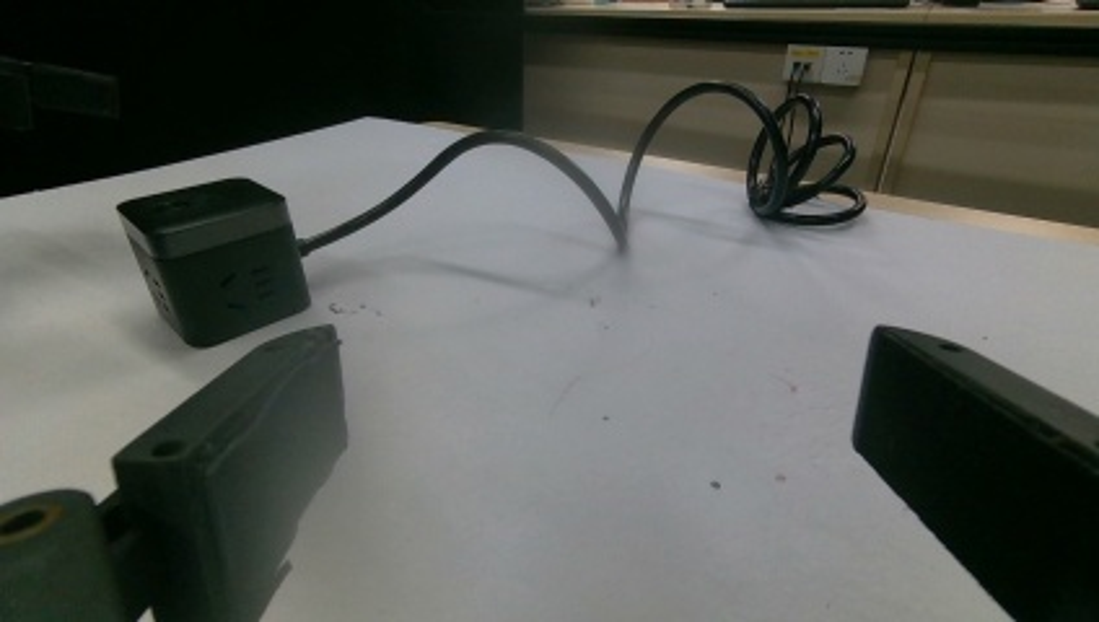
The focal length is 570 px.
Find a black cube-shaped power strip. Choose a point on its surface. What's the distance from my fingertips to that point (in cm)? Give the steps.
Where the fingertips would meet: pixel (593, 343), depth ≈ 11.2 cm
Black cube-shaped power strip: pixel (211, 229), depth ≈ 23.5 cm
Ahead = object depth - fingertip depth = 23.5 - 11.2 = 12.3 cm
Right of the fingertips ≈ -15.0 cm
Down from the fingertips ≈ -4.1 cm
Distance = √(ahead² + right² + down²) = √(12.3² + (-15.0)² + (-4.1)²) = 19.8 cm
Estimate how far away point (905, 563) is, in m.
0.15
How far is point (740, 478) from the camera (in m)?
0.18
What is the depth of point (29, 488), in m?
0.18
